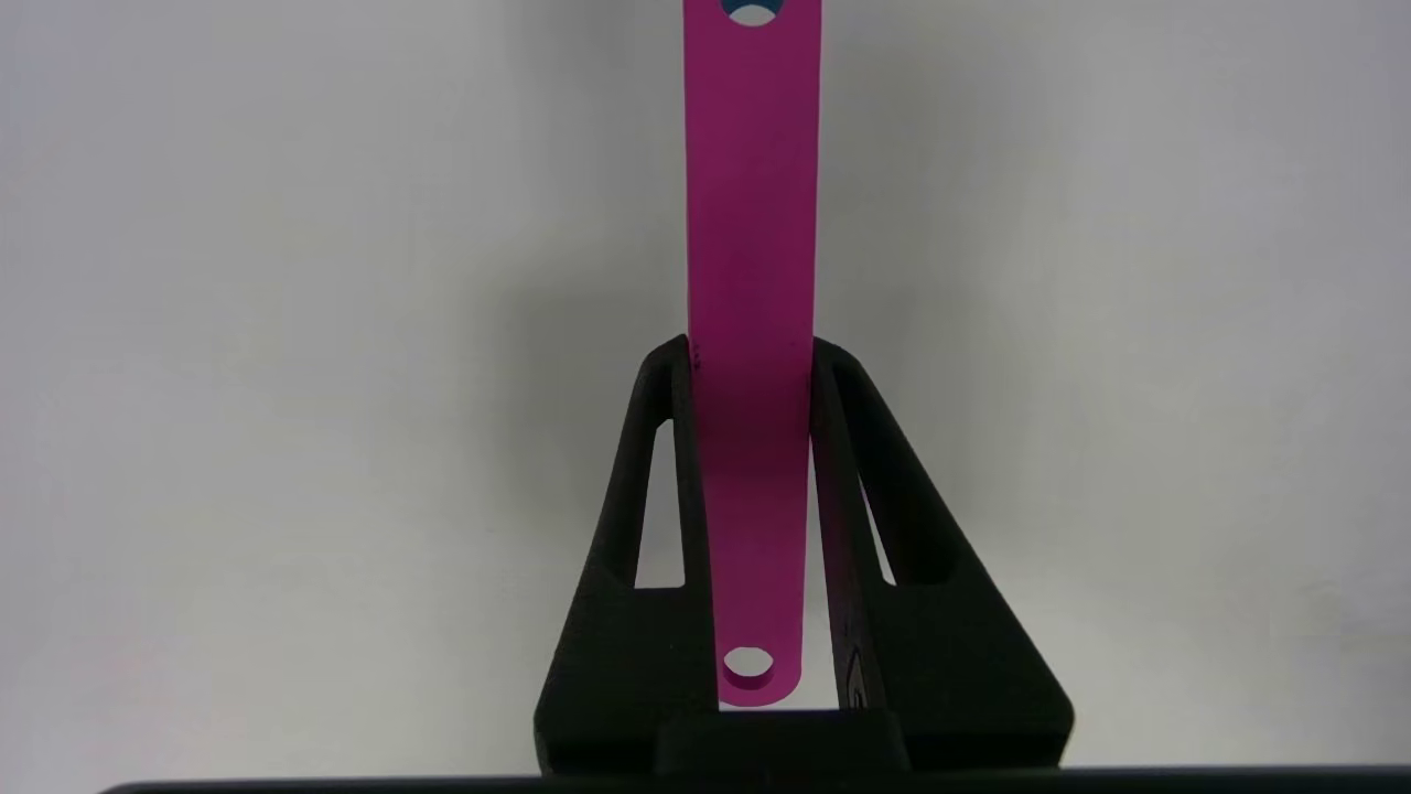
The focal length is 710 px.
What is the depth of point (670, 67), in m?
0.153
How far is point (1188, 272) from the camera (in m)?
0.152
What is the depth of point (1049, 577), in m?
0.159
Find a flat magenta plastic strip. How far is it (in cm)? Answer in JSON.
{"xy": [752, 332], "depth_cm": 11.9}
